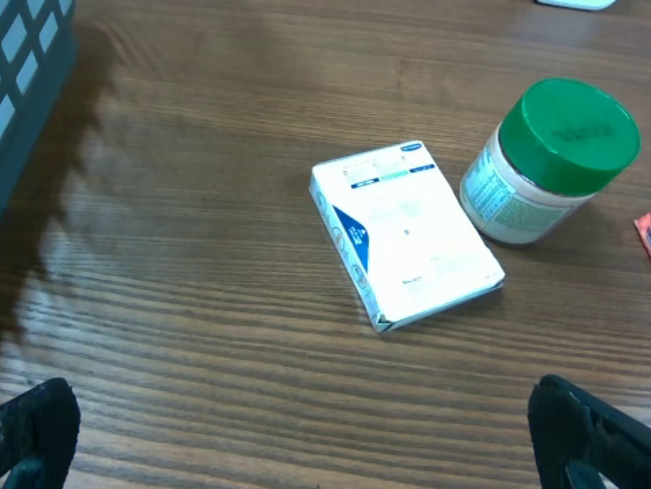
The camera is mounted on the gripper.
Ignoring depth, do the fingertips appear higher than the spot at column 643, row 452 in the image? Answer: Yes.
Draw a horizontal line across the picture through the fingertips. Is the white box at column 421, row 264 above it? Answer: Yes.
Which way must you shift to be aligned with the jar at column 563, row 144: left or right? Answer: The jar at column 563, row 144? right.
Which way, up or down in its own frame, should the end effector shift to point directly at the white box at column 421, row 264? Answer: To aim directly at the white box at column 421, row 264, the end effector must shift, in its own frame, down.
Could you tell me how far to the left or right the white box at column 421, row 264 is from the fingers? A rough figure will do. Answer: 7cm right to line up with the white box at column 421, row 264.
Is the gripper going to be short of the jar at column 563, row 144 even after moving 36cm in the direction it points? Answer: No.
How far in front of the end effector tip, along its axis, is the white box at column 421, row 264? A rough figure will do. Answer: I'd say 15cm.
